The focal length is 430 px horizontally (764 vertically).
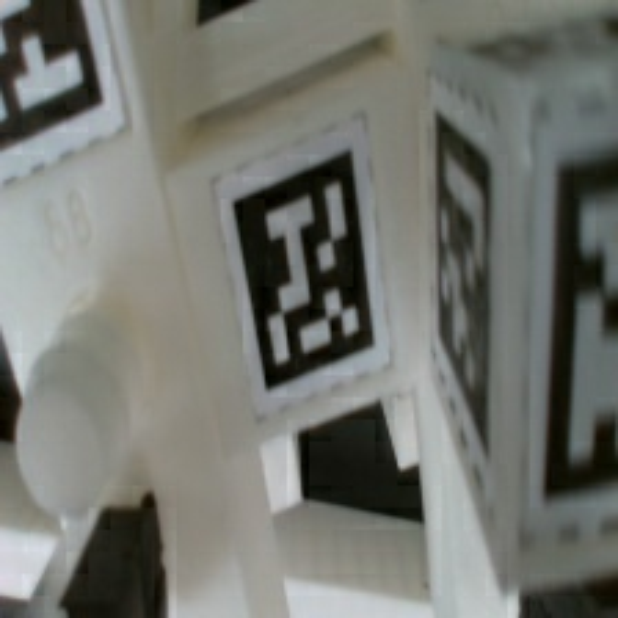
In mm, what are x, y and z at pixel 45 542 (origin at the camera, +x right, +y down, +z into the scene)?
(-104, 52, 170)

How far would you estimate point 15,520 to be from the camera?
171 mm

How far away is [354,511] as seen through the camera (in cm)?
20.5

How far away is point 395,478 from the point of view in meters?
0.207

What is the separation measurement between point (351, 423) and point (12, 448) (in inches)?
5.85

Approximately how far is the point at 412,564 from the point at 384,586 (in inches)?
0.64

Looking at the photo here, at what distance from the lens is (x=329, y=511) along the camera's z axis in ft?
0.663

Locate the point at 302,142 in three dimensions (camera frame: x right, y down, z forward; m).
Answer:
(-0.002, -0.013, 0.064)

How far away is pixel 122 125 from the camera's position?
2.46 inches

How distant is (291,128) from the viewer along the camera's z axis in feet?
0.209

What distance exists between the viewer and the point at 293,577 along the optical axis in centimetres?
18.0

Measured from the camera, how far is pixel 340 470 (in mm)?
205

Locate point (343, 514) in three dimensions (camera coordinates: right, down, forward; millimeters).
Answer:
(14, 55, 203)

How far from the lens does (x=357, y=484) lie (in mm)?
207
